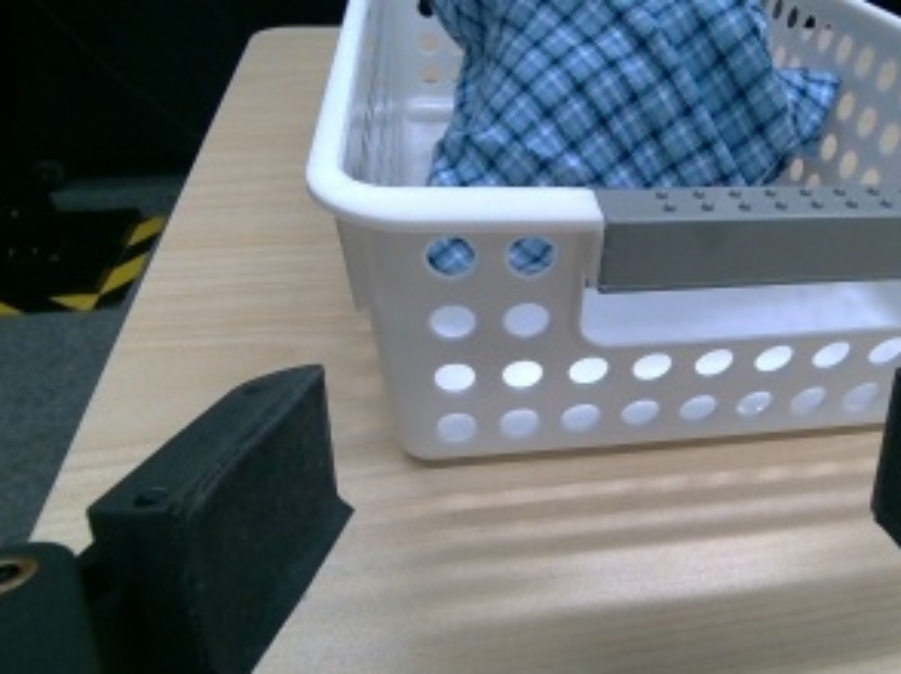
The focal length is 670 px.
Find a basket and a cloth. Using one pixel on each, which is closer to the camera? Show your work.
Basket: at (669, 314), depth ≈ 20.8 cm
Cloth: at (623, 93), depth ≈ 17.7 cm
Compare the depths: 17.7 < 20.8
Answer: cloth
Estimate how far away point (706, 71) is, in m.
0.184
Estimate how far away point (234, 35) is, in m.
1.405
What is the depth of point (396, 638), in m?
0.128
